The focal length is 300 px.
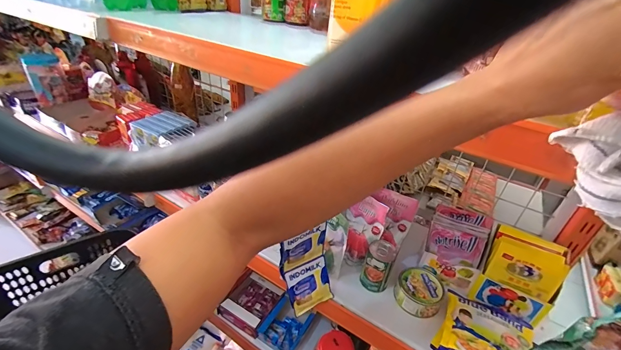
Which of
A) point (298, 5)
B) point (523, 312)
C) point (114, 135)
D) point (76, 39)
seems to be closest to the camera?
point (523, 312)

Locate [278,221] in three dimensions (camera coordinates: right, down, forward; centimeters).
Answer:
(-2.4, 3.5, 22.3)

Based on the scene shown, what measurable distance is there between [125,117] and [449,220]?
78.8cm

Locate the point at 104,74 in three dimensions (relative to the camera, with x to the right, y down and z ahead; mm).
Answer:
(-705, -342, 1019)

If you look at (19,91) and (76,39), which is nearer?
(19,91)

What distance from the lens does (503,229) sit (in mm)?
538

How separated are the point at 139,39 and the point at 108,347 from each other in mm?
522

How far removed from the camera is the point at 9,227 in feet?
4.811

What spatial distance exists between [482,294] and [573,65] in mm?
478

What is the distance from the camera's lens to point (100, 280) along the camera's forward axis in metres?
0.156

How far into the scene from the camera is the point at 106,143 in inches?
32.06

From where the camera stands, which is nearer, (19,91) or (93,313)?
(93,313)

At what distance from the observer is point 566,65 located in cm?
17.9

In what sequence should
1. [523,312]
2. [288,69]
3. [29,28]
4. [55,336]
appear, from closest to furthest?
1. [55,336]
2. [288,69]
3. [523,312]
4. [29,28]

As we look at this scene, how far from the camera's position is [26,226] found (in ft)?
4.725

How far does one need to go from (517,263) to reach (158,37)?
26.74 inches

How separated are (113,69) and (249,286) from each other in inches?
34.96

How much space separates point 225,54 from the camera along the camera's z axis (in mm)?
395

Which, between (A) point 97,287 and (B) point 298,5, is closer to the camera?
(A) point 97,287

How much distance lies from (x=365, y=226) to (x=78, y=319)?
47.7 centimetres

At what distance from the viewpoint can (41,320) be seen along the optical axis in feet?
0.445

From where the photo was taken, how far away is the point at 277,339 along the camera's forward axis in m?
0.809

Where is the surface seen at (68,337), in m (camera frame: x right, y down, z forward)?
(-0.107, 0.072, 0.132)
